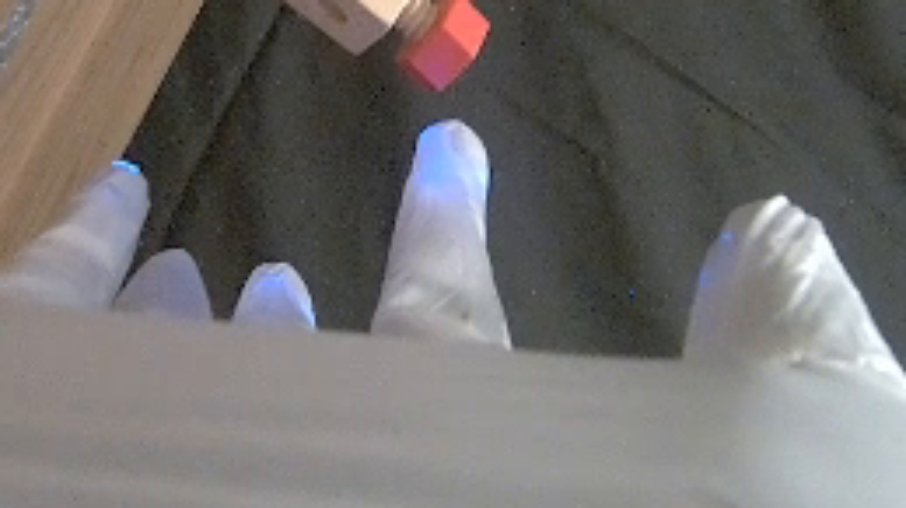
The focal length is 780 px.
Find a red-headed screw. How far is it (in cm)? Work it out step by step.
Position in the image: (435, 40)
Opposite edges: (404, 71), (470, 4)
Size in pixels = sqrt((470 - 404)^2 + (71 - 4)^2) = 94 px
Real size ≈ 2.2 cm
Depth = focal length * real size / size in pixels = 780 * 2.2 / 94 = 18.3 cm
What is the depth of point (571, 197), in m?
0.625
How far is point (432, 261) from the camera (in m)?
0.142
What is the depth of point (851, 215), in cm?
65.0
